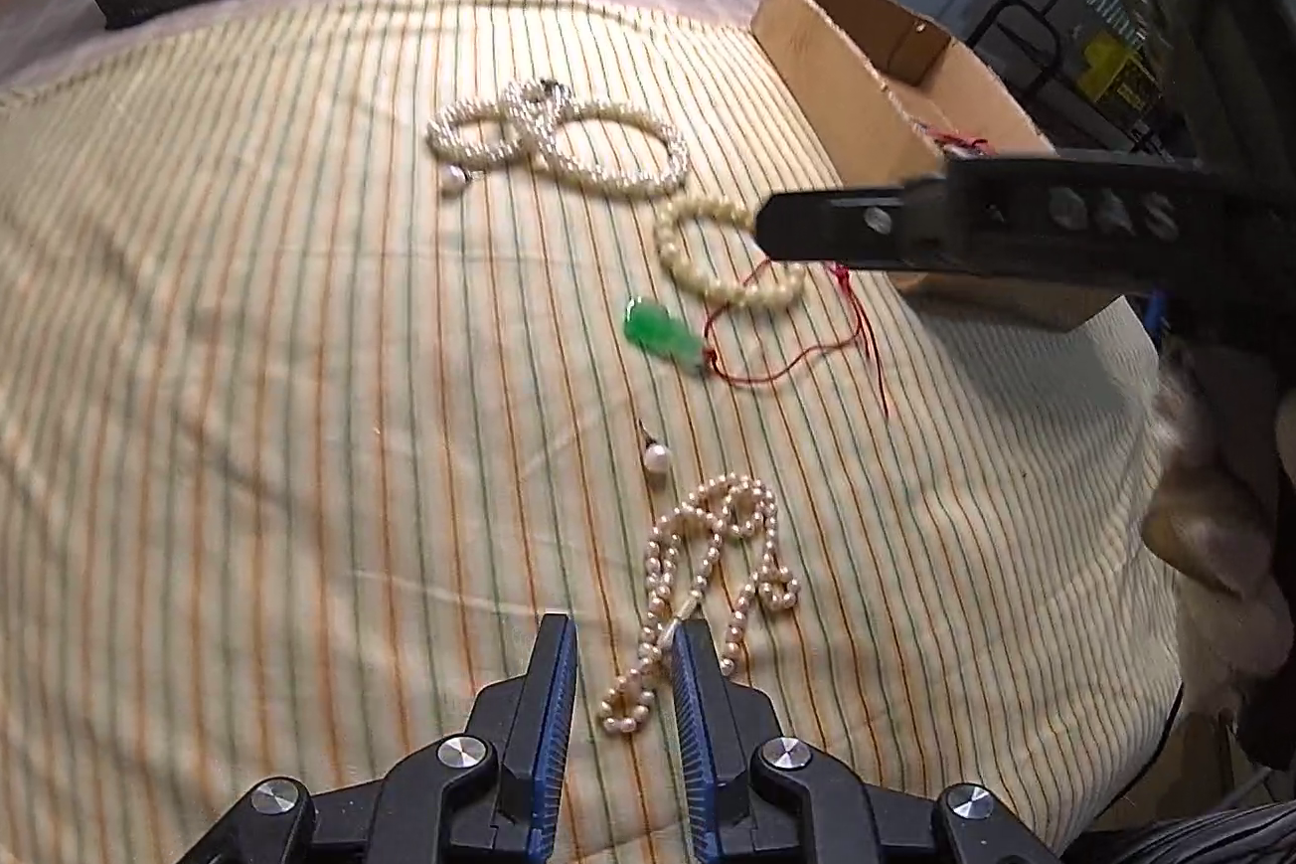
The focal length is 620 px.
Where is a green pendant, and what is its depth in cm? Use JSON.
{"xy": [654, 326], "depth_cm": 20.1}
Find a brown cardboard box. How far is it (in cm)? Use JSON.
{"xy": [869, 70], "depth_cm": 22.3}
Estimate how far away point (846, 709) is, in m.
0.17
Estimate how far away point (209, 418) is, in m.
0.15
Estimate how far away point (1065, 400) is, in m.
0.27
